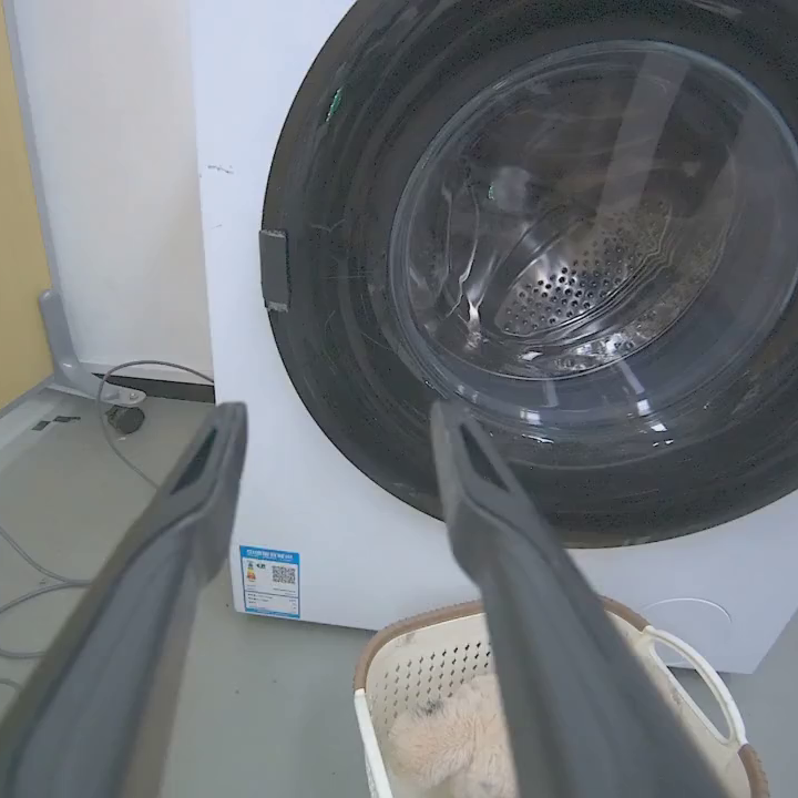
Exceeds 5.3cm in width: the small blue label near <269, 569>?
Yes

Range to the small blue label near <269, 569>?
Its depth is about 60.1cm.

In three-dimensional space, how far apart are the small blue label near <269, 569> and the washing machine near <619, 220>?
They're about 48.9cm apart.

